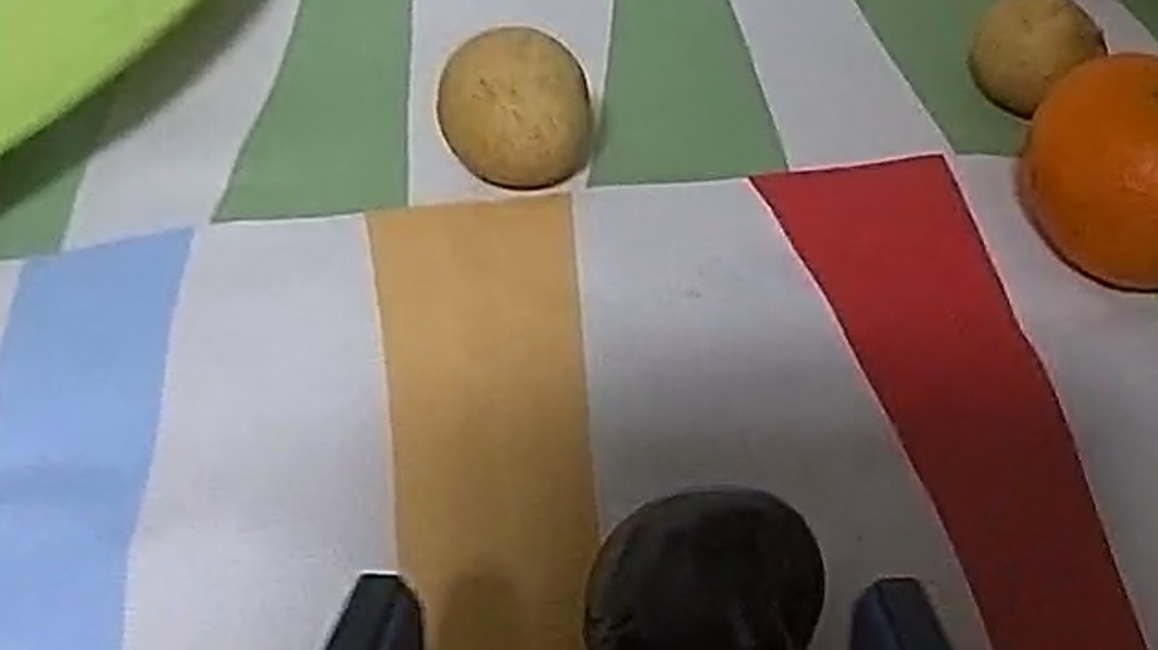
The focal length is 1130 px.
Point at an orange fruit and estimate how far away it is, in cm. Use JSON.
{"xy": [1131, 178], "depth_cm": 16.7}
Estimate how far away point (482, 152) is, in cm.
19.4
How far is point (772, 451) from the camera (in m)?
0.162
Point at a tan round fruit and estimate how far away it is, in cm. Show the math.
Location: (512, 96)
Edge pixels: (514, 26), (514, 187)
Size in the image = 187 - 26 = 161 px
Actual size ≈ 2.9 cm
Distance = focal length * actual size / size in the image = 1130 * 2.9 / 161 = 20.4 cm
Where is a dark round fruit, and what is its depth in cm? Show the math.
Location: (704, 592)
Edge pixels: (586, 588), (814, 626)
Size in the image = sqrt((814 - 586)^2 + (626 - 588)^2) = 231 px
Actual size ≈ 2.6 cm
Distance = focal length * actual size / size in the image = 1130 * 2.6 / 231 = 12.7 cm
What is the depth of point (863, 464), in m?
0.160
